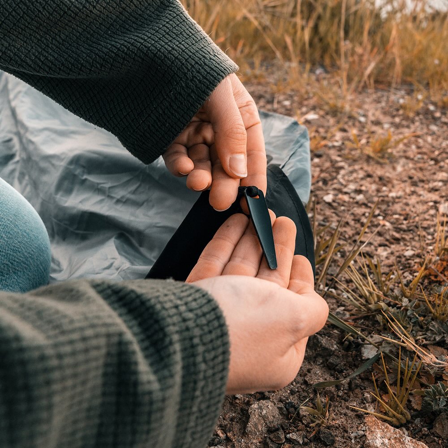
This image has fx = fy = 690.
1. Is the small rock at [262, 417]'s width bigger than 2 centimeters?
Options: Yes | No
Yes
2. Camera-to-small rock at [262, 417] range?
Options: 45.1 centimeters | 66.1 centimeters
66.1 centimeters
